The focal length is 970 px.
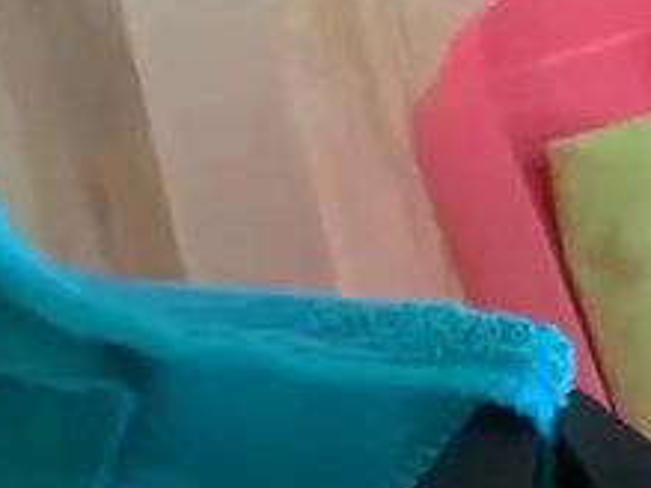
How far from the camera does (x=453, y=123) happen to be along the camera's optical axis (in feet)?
1.00

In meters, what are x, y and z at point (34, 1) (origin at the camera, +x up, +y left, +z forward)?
(0.069, 0.082, 0.288)

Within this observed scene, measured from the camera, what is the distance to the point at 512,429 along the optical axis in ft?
0.30

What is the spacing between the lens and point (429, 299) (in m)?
0.31

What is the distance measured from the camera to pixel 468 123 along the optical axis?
0.976ft

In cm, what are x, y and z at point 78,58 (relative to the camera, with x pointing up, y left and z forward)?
(5.3, 7.0, 28.9)

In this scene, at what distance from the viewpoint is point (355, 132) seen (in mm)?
311

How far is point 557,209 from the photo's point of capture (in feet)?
1.03

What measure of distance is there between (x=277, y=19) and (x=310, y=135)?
3.8 cm

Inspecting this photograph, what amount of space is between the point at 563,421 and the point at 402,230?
21.9cm

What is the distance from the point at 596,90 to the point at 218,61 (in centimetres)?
13.1

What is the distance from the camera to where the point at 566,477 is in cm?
8.4

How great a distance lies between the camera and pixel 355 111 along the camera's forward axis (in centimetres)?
31.2

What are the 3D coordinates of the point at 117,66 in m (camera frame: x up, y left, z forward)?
(0.051, 0.059, 0.292)

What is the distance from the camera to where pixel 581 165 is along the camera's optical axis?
302mm

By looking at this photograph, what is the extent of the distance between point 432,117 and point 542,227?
0.05 m
